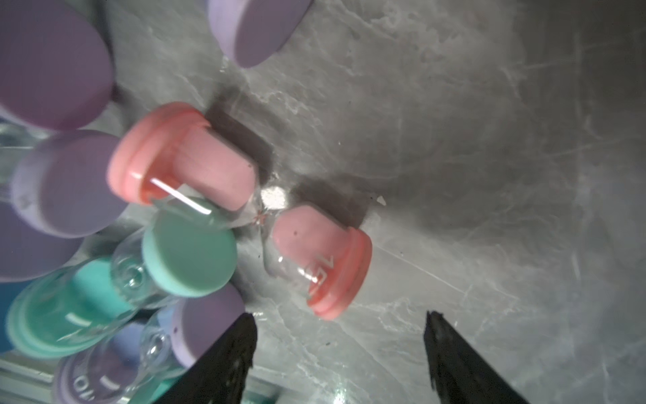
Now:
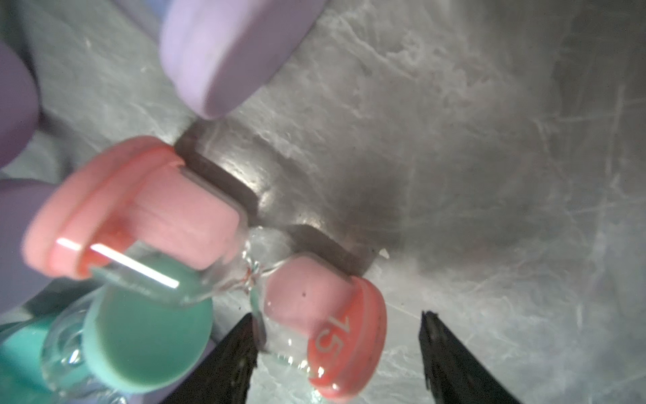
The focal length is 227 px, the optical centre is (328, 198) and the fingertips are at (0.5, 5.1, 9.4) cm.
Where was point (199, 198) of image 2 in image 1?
[221, 151]
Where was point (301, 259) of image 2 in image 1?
[302, 207]
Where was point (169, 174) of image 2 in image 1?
[199, 131]
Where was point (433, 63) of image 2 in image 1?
[409, 25]
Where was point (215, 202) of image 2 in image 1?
[233, 155]
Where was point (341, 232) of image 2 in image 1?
[342, 180]
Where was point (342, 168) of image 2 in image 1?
[340, 120]
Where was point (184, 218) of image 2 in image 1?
[211, 164]
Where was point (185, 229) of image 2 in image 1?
[212, 173]
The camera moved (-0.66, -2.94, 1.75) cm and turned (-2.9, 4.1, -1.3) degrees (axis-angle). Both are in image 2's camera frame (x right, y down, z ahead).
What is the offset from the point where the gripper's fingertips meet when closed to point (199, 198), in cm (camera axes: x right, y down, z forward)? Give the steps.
In image 1: (221, 151)
Lens distortion: small
Without the rotation = (221, 151) rotated by (2.9, -4.1, 1.3) degrees = (200, 134)
Parallax in y = 134 - 198 = -64 px
Pixels from centre = 134 - 198 = -64 px
Depth = (focal length · move down - pixels from centre · move ahead) / parallax = (227 · (-2.94) - (-64) · 1.75) / (-64) = (-667.38 - (-112)) / (-64) = -555.38 / (-64) = 8.7 cm
Right of the camera = (x - centre x) · depth / focal length = (199 - 328) · 8.7 / 227 = -4.9 cm
Down from the camera = (y - centre y) · depth / focal length = (198 - 198) · 8.7 / 227 = 0.0 cm
Offset = (right, down, depth) - fingertips = (-4.9, 0.0, 8.7) - (0.5, 5.1, 9.4) = (-5.4, -5.1, -0.7) cm
Between the fingers? no
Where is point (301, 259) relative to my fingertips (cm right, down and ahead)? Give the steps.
In image 1: (302, 207)
Lens distortion: small
Without the rotation = (302, 207) rotated by (2.9, -4.1, 1.3) degrees = (285, 195)
Parallax in y = 195 - 259 = -64 px
Pixels from centre = 195 - 198 = -3 px
Depth = (focal length · move down - pixels from centre · move ahead) / parallax = (227 · (-2.94) - (-3) · 1.75) / (-64) = (-667.38 - (-5.25)) / (-64) = -662.13 / (-64) = 10.3 cm
Right of the camera ≈ -1.2 cm
Down from the camera ≈ 2.6 cm
Offset = (right, down, depth) - fingertips = (-1.2, 2.6, 10.3) - (0.5, 5.1, 9.4) = (-1.7, -2.5, 0.9) cm
Between the fingers? no
